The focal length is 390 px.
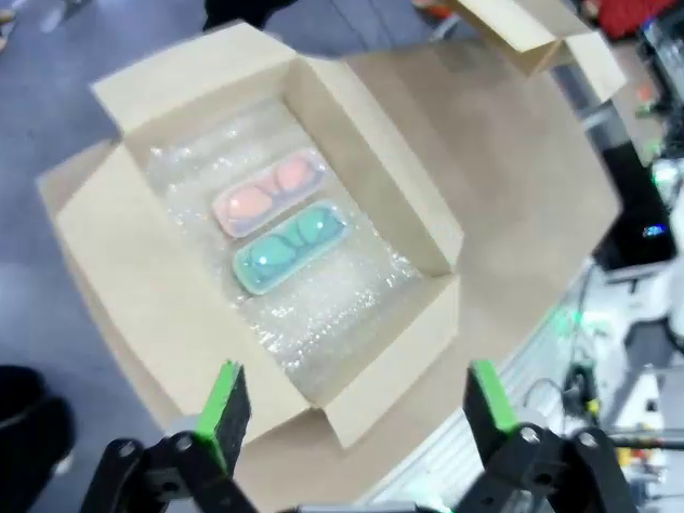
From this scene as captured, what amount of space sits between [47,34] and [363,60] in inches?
62.79

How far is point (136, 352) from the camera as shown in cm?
36.8

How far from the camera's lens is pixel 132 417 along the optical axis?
1115 mm

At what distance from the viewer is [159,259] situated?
1.197 ft

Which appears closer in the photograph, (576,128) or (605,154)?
(576,128)

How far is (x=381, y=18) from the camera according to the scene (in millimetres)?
1949

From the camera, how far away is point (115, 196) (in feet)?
1.19

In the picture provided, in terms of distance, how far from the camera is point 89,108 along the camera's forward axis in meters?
1.24

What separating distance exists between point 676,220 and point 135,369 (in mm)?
2355

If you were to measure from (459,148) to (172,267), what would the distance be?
1.739ft

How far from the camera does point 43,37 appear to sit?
1168 mm

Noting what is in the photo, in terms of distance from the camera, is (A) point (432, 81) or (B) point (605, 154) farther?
(B) point (605, 154)

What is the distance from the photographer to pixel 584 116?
101.78 inches

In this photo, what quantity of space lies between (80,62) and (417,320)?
1.68 m

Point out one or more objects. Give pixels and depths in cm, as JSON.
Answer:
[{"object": "mint case", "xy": [289, 248], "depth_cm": 47.3}, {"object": "pink case", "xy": [268, 194], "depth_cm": 51.6}, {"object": "open box", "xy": [134, 250], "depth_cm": 36.6}]

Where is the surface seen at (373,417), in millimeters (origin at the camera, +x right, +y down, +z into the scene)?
(38, 188, 433)

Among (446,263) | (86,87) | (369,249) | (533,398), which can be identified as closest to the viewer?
(446,263)

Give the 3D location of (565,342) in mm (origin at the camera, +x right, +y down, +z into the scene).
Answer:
(610, 233, 935)
